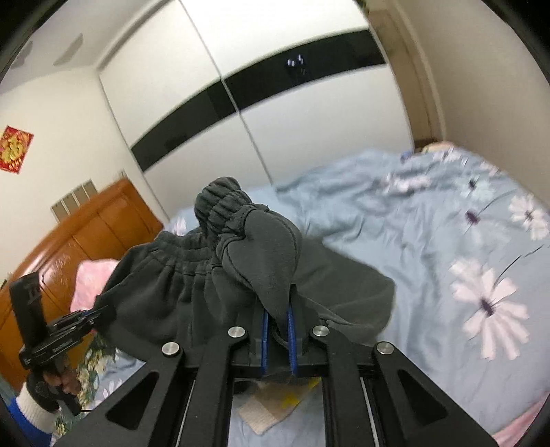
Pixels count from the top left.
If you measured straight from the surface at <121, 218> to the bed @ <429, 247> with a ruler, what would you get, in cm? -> 166.1 centimeters
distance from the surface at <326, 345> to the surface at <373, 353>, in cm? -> 1.8 centimeters
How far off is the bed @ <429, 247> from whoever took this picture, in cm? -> 37.5 centimeters
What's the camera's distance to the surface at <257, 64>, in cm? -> 102.9 centimeters
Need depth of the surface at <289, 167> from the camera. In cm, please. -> 139.8 centimeters
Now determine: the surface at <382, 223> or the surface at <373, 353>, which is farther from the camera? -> The surface at <382, 223>
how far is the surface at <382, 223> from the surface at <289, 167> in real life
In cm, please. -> 97.6 centimeters
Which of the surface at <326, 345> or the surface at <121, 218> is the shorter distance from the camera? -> The surface at <326, 345>
